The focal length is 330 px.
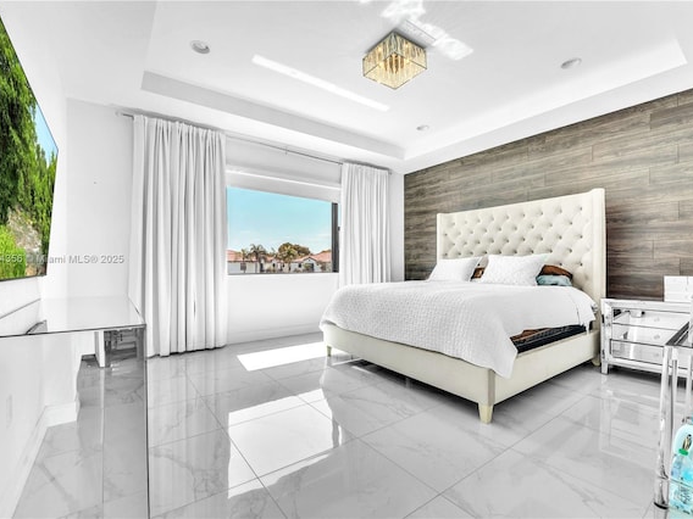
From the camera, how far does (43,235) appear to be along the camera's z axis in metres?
1.81

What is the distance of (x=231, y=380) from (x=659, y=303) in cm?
349

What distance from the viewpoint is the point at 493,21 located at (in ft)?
7.44

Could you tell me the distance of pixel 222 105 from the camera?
3.31 metres

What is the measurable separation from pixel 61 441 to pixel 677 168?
4.44 metres

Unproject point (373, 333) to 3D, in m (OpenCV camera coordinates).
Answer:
(0.23, 0.61, 2.77)

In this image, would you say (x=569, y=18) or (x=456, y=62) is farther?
(x=456, y=62)

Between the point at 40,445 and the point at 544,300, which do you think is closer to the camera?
the point at 40,445

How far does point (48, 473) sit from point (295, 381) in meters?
1.68

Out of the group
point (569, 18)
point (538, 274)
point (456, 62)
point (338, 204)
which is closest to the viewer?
point (569, 18)

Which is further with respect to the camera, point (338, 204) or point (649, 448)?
point (338, 204)

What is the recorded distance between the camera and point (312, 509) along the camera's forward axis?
4.35 ft

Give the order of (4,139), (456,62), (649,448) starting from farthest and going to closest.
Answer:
(456,62) > (649,448) > (4,139)

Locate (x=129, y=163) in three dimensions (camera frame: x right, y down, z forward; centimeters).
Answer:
(-217, -97, 343)

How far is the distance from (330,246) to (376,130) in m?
1.80

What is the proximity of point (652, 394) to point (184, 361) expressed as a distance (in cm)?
393

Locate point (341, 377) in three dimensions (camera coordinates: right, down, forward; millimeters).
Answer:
(-42, 1003, 2843)

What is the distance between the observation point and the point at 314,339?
428 cm

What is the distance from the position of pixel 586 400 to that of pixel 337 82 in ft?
10.7

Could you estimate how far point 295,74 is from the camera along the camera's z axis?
2.99 metres

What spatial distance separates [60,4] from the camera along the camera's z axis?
6.42ft

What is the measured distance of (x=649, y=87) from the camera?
8.87 ft

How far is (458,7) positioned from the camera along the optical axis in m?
2.14
